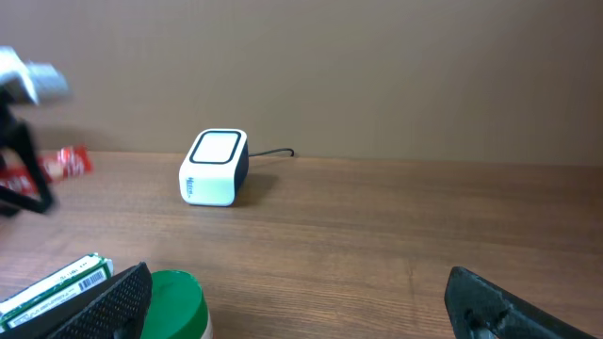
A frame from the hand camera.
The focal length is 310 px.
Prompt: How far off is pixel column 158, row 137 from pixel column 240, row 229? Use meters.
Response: Pixel column 158, row 137 lies at a distance from pixel column 240, row 229 of about 0.374 m.

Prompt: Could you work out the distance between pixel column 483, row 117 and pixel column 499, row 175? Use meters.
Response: Measured point to point, pixel column 483, row 117 and pixel column 499, row 175 are 0.109 m apart.

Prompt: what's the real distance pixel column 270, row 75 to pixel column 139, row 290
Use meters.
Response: The real-world distance between pixel column 270, row 75 and pixel column 139, row 290 is approximately 0.536 m.

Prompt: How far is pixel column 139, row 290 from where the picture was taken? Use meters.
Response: Measured from the camera, pixel column 139, row 290 is 0.088 m away.

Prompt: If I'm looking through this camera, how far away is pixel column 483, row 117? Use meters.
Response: The depth of pixel column 483, row 117 is 0.555 m.

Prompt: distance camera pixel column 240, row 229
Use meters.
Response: Pixel column 240, row 229 sits 0.426 m from the camera.

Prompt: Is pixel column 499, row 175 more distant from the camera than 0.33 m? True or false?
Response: True.

